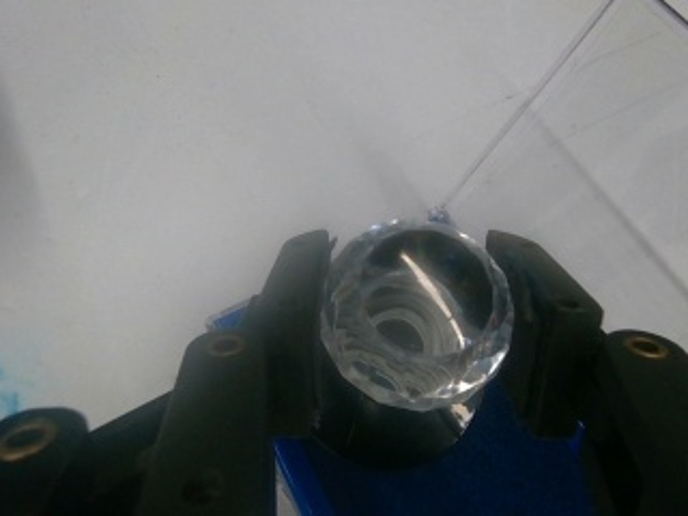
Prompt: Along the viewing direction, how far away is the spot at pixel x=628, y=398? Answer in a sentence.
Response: It's about 5.9 cm away.

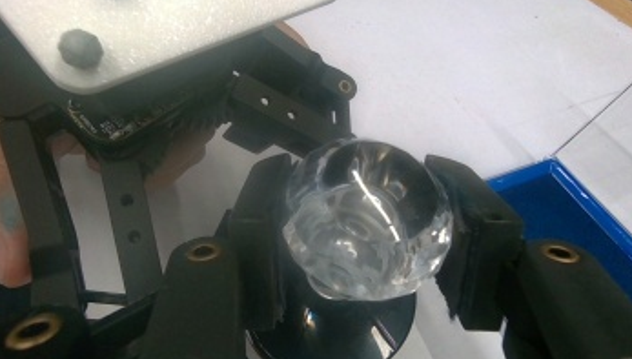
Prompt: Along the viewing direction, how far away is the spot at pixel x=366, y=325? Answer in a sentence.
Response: It's about 9.6 cm away.

